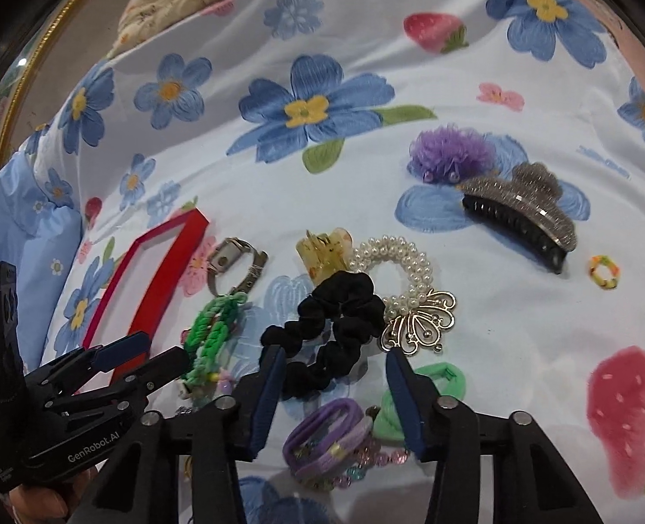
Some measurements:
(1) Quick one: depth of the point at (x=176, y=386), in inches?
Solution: 7 inches
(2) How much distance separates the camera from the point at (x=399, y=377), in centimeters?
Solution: 9 centimeters
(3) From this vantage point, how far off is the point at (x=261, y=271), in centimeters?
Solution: 22 centimeters
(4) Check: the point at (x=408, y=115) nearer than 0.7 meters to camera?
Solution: yep
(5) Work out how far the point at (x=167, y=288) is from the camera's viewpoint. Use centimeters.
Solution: 26 centimeters
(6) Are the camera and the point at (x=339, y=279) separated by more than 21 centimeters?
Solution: nope
